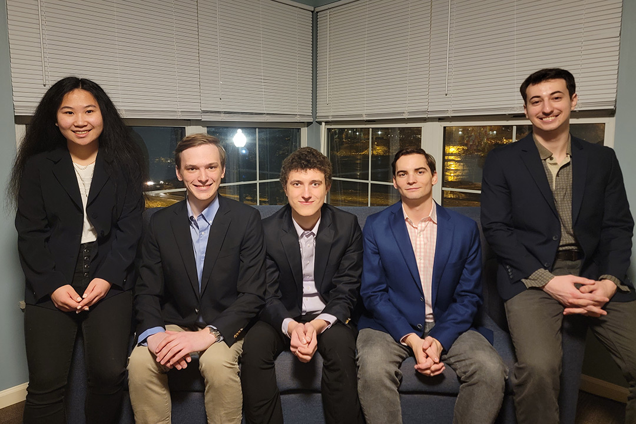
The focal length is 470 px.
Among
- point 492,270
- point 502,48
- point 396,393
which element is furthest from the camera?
point 502,48

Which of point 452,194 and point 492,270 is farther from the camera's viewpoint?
point 452,194

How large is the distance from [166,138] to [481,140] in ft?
6.80

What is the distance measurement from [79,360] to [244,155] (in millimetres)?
2000

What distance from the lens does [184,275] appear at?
1.99 meters

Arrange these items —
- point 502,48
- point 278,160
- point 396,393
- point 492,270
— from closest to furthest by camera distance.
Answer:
1. point 396,393
2. point 492,270
3. point 502,48
4. point 278,160

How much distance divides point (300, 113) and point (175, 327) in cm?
222

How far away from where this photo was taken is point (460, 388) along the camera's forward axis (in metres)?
1.84

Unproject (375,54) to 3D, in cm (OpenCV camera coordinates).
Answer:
(42, -115, 340)

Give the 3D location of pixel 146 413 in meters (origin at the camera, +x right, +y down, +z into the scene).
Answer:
(-0.67, 0.79, 1.83)

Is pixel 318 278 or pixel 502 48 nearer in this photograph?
pixel 318 278

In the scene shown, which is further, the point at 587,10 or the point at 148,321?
the point at 587,10

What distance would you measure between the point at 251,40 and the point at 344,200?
1.42 metres

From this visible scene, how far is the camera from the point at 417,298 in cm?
202

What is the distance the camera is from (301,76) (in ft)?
12.3

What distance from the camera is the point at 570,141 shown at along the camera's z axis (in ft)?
6.68

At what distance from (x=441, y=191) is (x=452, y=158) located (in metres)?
0.24

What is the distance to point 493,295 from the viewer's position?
7.49ft

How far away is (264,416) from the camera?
1.80 m

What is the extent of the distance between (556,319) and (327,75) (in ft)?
8.49

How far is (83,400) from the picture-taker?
1955mm

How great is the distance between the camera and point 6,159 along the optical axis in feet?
7.72

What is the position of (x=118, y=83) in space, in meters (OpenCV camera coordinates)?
(-1.17, -0.75, 2.72)
